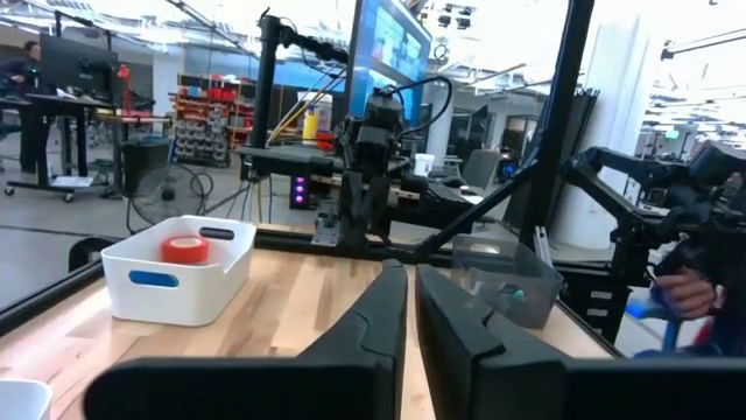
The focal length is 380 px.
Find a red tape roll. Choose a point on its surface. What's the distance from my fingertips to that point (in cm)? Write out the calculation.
Where the fingertips would meet: at (411, 279), depth ≈ 11.0 cm
Red tape roll: at (184, 250), depth ≈ 44.2 cm
Ahead = object depth − fingertip depth = 44.2 − 11.0 = 33.2 cm
Right of the fingertips ≈ -23.6 cm
Down from the fingertips ≈ 2.4 cm
Total distance = √(ahead² + right² + down²) = √(33.2² + (-23.6)² + 2.4²) = 40.8 cm
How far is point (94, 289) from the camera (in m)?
0.406
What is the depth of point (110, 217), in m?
2.456
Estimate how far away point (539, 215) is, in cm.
69.1
